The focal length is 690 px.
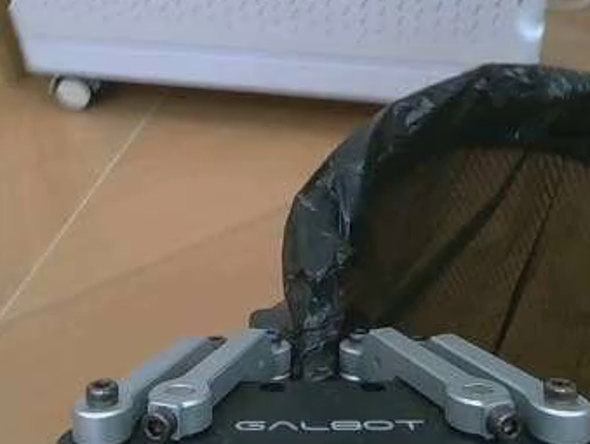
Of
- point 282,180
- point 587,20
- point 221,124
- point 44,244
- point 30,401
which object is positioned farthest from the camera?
point 587,20

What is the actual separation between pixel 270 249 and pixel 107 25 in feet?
1.009

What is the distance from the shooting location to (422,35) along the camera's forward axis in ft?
2.100

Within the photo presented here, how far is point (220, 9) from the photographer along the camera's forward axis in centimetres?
66.8

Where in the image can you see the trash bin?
[549, 225]

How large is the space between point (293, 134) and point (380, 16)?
6.96 inches

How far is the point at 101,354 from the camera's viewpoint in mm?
547

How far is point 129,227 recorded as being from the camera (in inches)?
25.86

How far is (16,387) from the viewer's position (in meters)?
0.526

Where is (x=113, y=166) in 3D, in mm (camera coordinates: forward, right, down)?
(728, -195, -60)

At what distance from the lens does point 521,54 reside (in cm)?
63.2

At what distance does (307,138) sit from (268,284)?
0.706 feet

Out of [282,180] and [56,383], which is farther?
[282,180]

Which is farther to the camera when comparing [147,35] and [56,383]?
[147,35]

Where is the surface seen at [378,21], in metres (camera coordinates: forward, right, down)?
(0.640, 0.080, -0.191)

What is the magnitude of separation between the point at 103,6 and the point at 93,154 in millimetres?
161

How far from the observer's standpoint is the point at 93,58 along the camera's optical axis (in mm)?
746

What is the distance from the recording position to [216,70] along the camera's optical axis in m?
0.718
